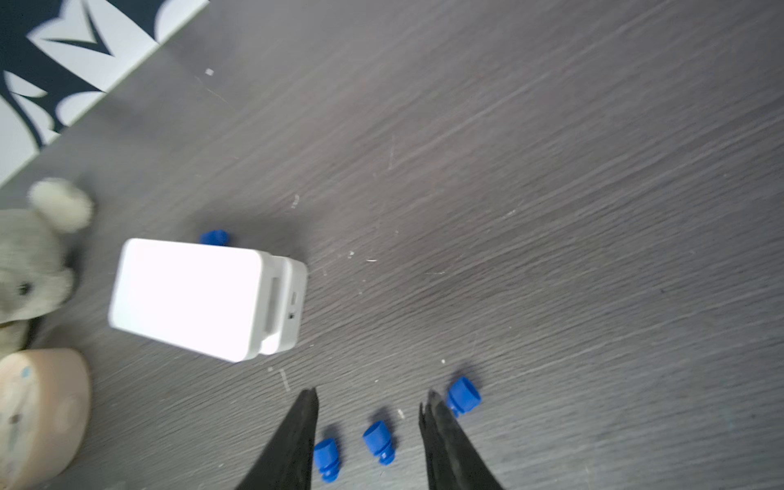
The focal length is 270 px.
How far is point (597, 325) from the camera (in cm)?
15.4
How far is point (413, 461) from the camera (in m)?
0.176
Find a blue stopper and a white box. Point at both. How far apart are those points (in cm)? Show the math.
Blue stopper: at (377, 436), depth ≈ 17.3 cm
White box: at (213, 300), depth ≈ 18.4 cm
Offset in the image plane ≈ 13.5 cm
Depth offset = 18.4 - 17.3 = 1.1 cm
Straight-line distance = sqrt(offset in the image plane^2 + depth offset^2) = sqrt(13.5^2 + 1.1^2) = 13.5 cm
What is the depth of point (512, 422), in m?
0.160
